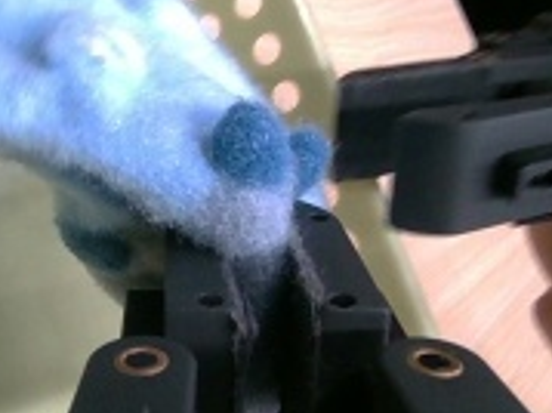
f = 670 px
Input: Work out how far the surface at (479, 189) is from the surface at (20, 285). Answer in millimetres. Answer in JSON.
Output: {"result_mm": 123}
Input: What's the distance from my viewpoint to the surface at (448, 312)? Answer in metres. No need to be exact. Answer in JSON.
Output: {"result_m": 0.41}
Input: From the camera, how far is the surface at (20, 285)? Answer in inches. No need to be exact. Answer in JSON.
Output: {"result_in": 7}
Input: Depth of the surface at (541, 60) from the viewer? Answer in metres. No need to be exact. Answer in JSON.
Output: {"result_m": 0.17}
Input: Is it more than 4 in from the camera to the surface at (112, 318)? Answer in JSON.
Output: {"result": true}
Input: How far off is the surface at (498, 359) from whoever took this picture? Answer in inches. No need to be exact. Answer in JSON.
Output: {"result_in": 17}
